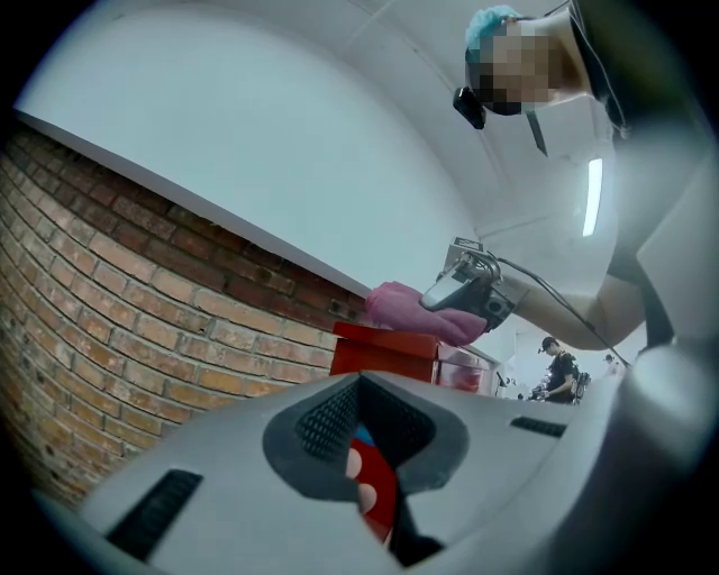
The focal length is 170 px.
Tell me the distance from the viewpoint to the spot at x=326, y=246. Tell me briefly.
Seen from the camera, the spot at x=326, y=246 lies at a depth of 41.2 cm.

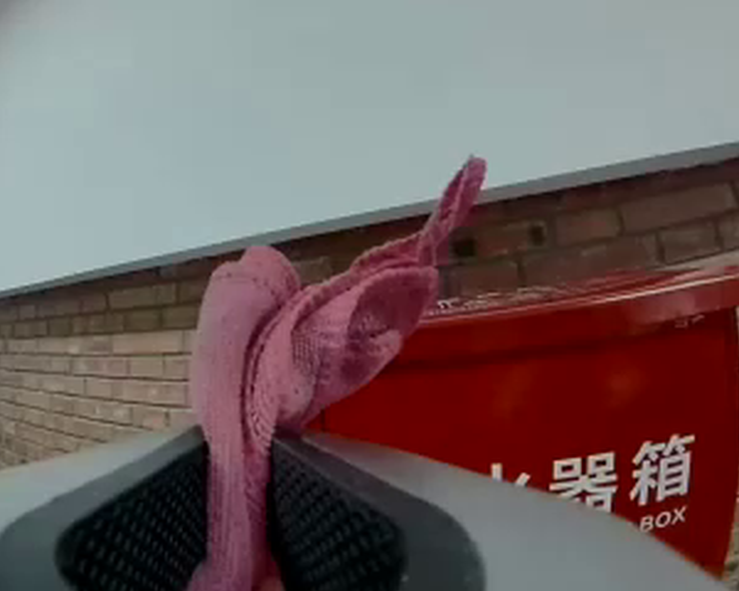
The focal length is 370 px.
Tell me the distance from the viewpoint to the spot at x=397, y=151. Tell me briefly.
Seen from the camera, the spot at x=397, y=151 lies at a depth of 52.7 cm.

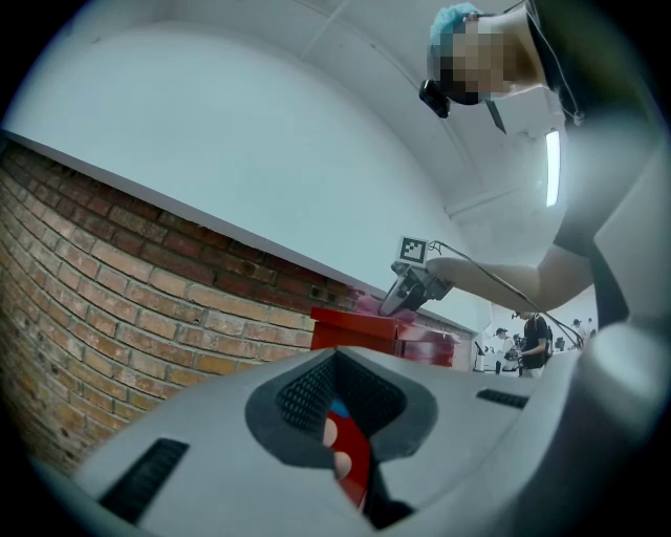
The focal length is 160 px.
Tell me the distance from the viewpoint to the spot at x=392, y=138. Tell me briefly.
Seen from the camera, the spot at x=392, y=138 lies at a depth of 121.3 cm.

